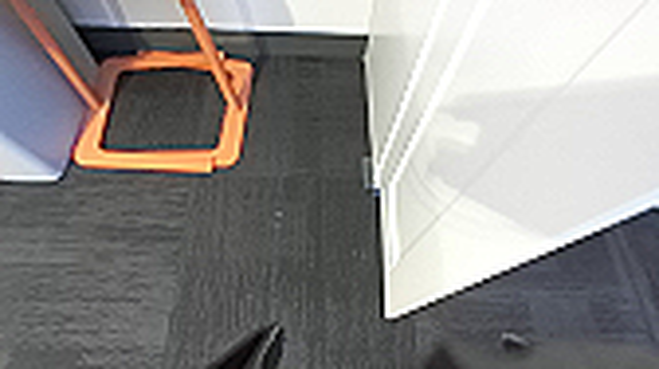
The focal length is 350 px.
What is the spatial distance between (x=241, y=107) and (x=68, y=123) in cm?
50.9

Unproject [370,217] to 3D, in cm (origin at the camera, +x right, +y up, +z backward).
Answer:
(13.3, -7.0, -103.0)

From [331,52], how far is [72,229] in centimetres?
98.7

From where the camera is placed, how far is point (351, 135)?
3.758ft

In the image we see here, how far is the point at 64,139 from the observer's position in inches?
40.55

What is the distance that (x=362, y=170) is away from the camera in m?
1.091

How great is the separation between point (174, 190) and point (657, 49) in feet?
3.427

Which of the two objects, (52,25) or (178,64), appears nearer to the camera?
(52,25)

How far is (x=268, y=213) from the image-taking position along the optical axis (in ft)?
3.337

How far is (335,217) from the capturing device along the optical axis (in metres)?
1.024

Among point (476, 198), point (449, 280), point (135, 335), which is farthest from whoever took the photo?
point (135, 335)

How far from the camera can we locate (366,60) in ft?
4.094

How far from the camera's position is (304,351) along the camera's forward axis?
2.857ft

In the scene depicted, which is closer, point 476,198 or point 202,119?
point 476,198

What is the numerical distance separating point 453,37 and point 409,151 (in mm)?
248

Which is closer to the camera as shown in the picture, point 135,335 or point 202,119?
point 135,335

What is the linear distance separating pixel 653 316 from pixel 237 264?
3.745 ft

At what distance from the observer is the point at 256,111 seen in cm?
116.6

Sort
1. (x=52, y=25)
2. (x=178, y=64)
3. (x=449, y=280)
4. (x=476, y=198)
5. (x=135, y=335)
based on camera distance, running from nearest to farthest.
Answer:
(x=476, y=198), (x=449, y=280), (x=135, y=335), (x=52, y=25), (x=178, y=64)

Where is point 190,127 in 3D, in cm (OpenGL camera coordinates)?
(-42.8, 21.1, -111.4)

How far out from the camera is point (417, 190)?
2.256 feet

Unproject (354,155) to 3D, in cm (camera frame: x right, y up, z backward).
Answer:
(9.5, 12.4, -111.4)

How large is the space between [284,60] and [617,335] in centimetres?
130.6
